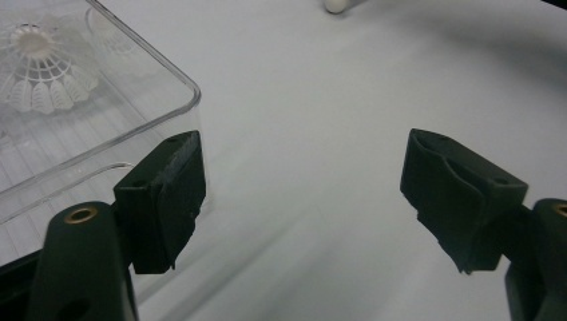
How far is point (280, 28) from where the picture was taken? 30.6 cm.
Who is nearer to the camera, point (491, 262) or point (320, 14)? Point (491, 262).
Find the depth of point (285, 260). 15.4 cm.
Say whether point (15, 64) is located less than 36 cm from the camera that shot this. Yep.
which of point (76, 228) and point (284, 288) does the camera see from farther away Point (284, 288).
